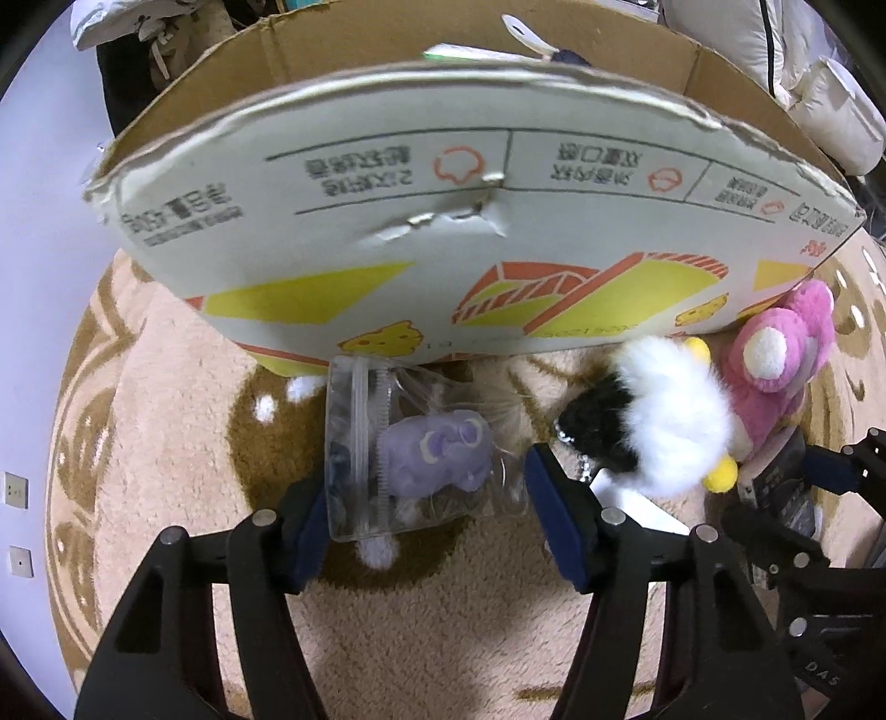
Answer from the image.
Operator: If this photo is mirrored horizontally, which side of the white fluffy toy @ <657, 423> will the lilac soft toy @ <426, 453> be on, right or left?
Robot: right
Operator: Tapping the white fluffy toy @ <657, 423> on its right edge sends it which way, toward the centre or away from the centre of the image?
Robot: toward the centre
